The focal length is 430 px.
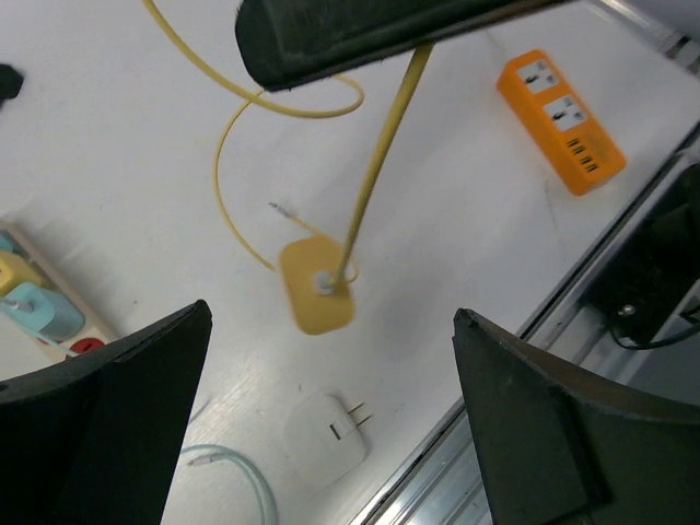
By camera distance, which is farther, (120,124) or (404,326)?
(120,124)

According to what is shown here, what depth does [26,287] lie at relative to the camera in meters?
0.340

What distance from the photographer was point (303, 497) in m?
0.363

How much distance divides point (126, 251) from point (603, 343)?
46.8 centimetres

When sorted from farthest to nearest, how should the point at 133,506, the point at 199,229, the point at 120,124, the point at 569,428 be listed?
the point at 120,124 → the point at 199,229 → the point at 133,506 → the point at 569,428

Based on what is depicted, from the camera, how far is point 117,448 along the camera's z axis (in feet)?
0.300

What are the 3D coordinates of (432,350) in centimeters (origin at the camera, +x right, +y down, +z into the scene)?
(7.8, 7.9, 39.6)

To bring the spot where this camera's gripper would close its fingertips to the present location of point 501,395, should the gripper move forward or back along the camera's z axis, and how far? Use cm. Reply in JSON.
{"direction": "back", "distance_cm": 4.5}

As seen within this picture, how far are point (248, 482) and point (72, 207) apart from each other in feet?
1.068

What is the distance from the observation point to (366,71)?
480 mm

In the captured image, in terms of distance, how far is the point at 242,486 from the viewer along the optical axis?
365mm

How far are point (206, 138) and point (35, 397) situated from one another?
0.431 m

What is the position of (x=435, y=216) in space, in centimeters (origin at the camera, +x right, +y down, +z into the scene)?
(8.8, -5.0, 43.2)

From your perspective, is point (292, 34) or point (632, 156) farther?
point (632, 156)

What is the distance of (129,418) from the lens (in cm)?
9.6

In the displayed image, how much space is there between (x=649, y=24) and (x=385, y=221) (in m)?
0.416

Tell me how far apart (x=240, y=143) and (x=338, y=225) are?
5.58 inches

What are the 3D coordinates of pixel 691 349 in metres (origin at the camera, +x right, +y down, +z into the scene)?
(0.318, 0.078, 0.392)

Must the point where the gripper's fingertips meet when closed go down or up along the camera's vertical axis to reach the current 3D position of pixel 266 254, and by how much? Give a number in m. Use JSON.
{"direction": "up", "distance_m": 0.029}

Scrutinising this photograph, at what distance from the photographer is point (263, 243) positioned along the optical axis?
1.396ft

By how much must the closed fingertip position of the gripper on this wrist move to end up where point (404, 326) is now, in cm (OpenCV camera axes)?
(5.8, 4.0, 25.3)

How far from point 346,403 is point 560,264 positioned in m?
0.247

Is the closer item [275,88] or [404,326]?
[275,88]

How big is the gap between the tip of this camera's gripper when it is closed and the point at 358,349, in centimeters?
25.5

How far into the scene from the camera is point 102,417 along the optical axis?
8.5 cm

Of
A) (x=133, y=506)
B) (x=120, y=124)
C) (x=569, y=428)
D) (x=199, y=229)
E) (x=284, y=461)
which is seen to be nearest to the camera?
(x=569, y=428)

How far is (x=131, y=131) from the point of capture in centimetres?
46.2
